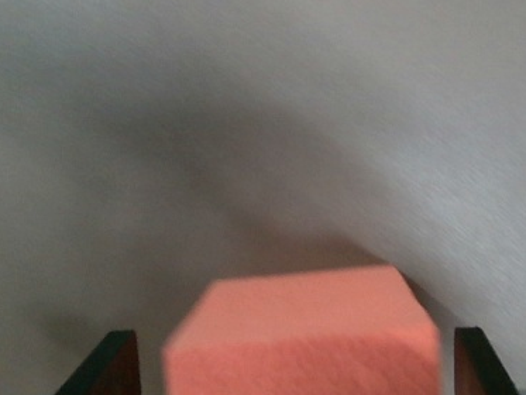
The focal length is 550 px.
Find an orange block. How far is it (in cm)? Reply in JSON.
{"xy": [306, 371], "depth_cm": 11.5}
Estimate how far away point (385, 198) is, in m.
0.178
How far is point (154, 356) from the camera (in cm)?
17.6
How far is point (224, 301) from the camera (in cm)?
15.2
